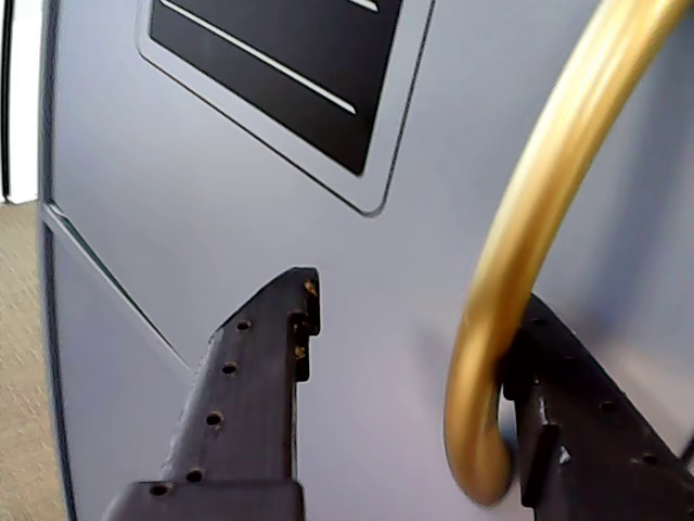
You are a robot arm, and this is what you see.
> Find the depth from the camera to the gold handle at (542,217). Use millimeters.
Looks like 112 millimeters.
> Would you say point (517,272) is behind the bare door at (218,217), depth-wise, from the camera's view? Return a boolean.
false
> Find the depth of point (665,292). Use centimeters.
It's about 13.4 centimeters away.
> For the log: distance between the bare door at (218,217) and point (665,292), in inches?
Approximately 6.5 inches.
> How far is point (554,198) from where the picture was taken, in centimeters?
Its depth is about 11.0 centimeters.
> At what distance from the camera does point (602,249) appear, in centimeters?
Maybe 14.3 centimeters.
